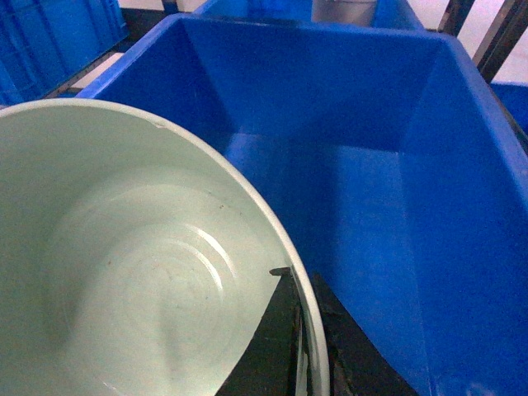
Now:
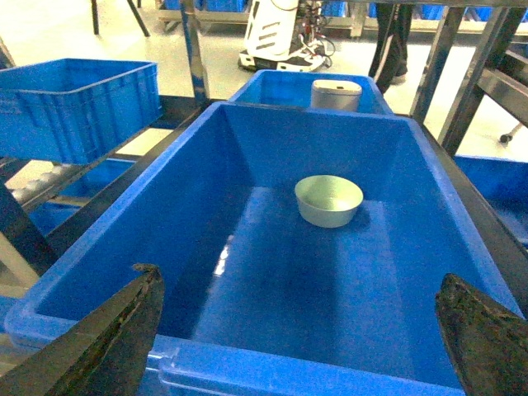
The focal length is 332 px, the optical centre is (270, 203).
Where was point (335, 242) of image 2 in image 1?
[335, 212]
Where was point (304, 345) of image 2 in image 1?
hidden
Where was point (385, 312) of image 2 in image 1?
[398, 316]
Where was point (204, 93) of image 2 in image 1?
[175, 4]
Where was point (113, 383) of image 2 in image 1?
on the gripper
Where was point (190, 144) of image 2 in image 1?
[121, 82]
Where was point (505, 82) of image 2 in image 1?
out of view
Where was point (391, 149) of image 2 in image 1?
[417, 81]
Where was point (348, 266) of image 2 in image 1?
[351, 248]
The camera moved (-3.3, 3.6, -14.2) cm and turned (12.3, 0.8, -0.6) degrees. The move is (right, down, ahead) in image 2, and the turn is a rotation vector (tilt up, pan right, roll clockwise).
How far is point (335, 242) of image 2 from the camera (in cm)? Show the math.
Match in image 1: (335, 212)
Lens distortion: small
Without the rotation = (335, 212) rotated by (-12.3, -0.8, 0.6) degrees = (332, 285)
Shift in y = 285 − 242 = 43 px
Pixels from centre = 285 − 203 = 82 px
Depth = (focal length × move down − pixels from centre × move ahead) / shift = (332 × 3.6 − 82 × (-14.2)) / 43 = (1195.2 − (-1164.4)) / 43 = 2359.6 / 43 = 54.9 cm
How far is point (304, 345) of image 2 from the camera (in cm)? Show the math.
Match in image 1: hidden, so can't triangulate
Estimated depth ≈ 39.9 cm
